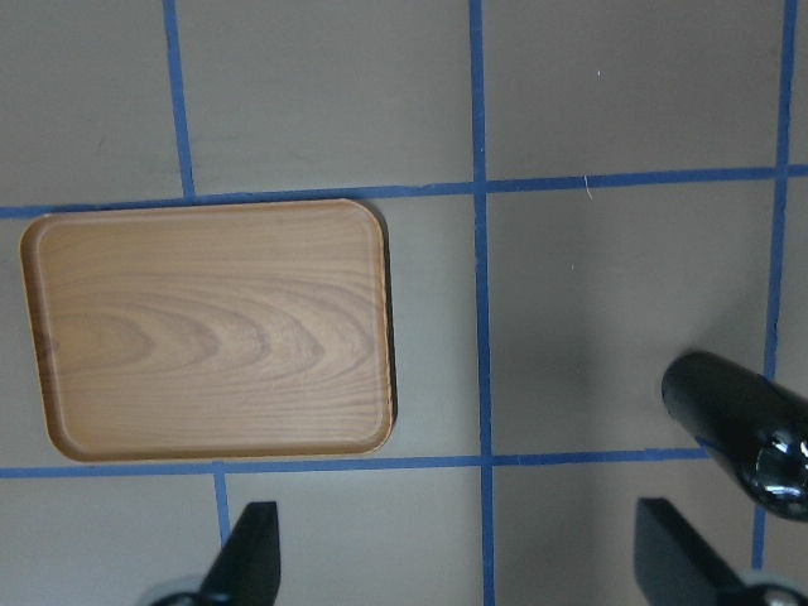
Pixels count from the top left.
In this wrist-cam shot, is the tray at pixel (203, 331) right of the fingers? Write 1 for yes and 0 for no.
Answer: 0
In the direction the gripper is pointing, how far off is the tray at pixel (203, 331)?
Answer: Approximately 0.349 m.
